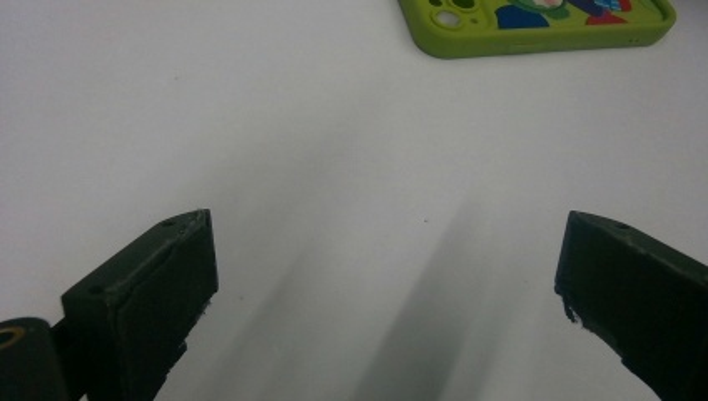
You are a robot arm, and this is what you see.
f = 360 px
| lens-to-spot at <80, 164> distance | 0.136m |
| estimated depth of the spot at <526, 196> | 0.148m |
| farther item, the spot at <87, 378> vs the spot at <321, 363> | the spot at <321, 363> |
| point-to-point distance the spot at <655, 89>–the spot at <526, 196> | 0.112m |
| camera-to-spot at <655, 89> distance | 0.188m |
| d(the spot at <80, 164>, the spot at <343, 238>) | 0.103m |
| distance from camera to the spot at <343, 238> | 0.132m |
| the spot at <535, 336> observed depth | 0.122m |
